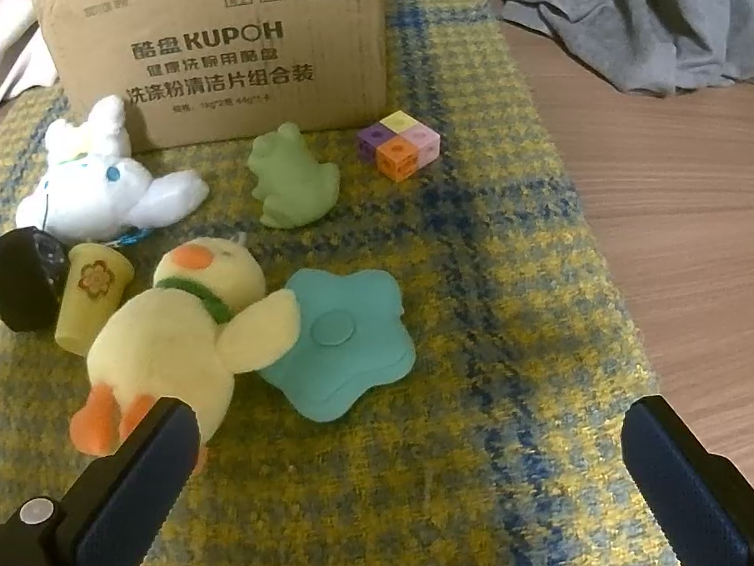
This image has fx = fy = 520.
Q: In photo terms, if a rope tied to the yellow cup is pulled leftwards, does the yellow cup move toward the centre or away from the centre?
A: Away from the centre.
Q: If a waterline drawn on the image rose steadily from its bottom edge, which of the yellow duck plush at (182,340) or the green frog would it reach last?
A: The green frog.
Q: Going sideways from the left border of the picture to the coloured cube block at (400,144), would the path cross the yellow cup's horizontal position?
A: Yes.
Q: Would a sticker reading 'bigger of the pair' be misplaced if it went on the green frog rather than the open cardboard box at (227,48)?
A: Yes.
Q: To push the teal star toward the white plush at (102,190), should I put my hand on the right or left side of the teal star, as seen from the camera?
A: Right.
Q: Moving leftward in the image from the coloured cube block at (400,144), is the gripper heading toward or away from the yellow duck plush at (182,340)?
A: Toward.
